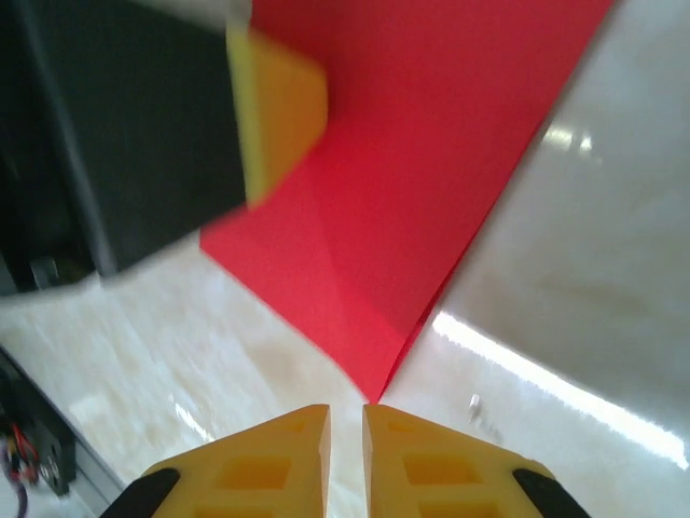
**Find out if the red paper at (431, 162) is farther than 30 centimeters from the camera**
no

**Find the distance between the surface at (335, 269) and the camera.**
Estimated at 13 centimeters.

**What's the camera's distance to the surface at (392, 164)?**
The depth is 11 centimeters.

